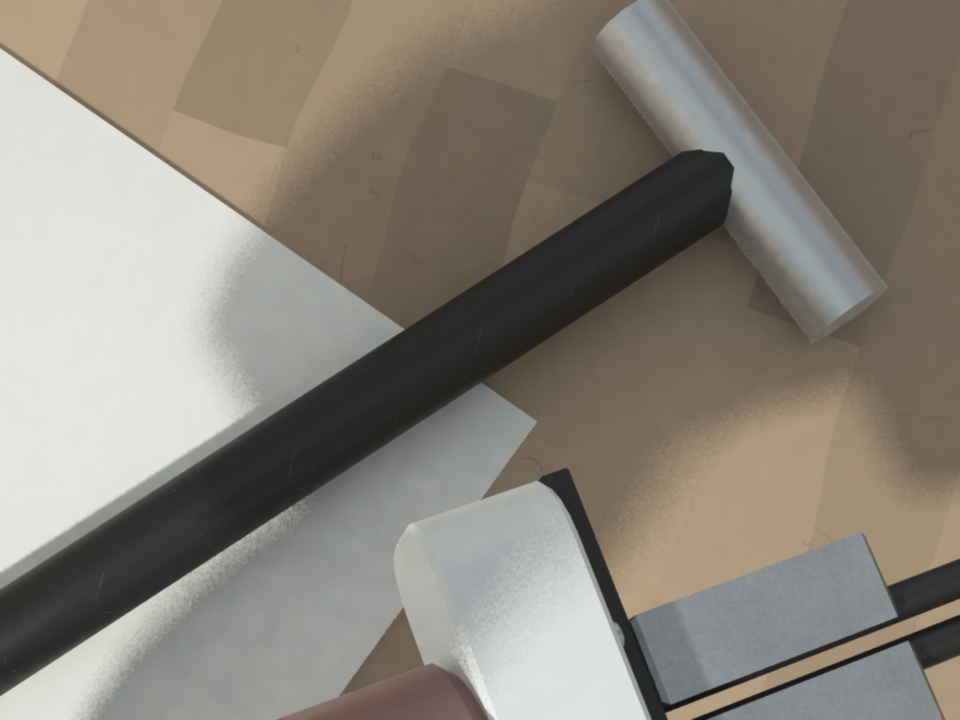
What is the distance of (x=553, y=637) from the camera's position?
0.295 meters

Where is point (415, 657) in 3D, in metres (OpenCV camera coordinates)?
(-0.018, 0.084, 0.477)

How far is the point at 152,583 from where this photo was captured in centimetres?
46.0

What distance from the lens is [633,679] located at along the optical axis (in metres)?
0.296

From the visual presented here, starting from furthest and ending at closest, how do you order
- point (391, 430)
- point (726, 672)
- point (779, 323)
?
1. point (779, 323)
2. point (391, 430)
3. point (726, 672)

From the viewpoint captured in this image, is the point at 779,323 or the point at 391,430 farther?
the point at 779,323

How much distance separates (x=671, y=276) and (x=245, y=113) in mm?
139

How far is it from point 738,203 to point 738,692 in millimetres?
139

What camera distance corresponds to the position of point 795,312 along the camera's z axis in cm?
48.6

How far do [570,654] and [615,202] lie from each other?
0.215m

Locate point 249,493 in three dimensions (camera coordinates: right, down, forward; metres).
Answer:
(-0.063, 0.036, 0.462)

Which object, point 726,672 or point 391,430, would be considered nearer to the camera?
point 726,672

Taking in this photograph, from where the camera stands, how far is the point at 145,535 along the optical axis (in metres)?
0.457

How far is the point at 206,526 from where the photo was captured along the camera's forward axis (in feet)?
1.509

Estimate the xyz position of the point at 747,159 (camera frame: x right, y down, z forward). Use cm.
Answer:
(7.7, -5.7, 48.5)

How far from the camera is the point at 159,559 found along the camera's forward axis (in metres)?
0.458

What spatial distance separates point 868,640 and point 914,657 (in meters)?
0.168

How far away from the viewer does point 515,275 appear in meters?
0.478

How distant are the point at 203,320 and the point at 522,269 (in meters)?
0.097

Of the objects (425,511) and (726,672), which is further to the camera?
(425,511)

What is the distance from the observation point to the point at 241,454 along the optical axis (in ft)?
1.524

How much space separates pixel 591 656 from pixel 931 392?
23.5 centimetres

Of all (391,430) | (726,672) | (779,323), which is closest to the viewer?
(726,672)
